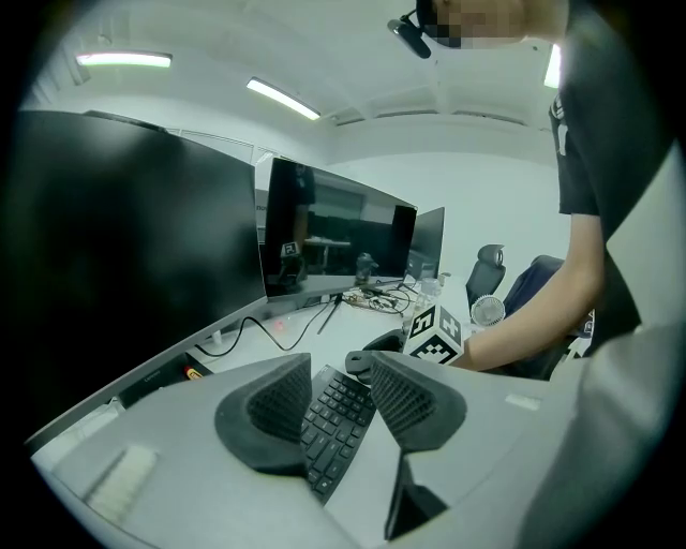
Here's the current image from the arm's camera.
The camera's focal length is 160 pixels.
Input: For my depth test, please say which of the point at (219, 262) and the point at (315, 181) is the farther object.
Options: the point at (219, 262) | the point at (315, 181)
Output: the point at (315, 181)
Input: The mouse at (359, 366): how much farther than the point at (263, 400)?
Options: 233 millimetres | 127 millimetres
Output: 233 millimetres
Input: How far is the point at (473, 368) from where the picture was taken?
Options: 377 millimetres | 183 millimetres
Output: 183 millimetres
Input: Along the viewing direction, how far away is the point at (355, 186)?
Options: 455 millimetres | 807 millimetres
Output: 455 millimetres
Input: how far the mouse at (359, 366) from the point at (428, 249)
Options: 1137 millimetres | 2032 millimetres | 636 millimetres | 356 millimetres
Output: 636 millimetres
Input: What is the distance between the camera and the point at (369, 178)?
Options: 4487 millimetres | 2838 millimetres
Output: 2838 millimetres
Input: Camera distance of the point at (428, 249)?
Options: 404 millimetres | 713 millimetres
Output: 713 millimetres
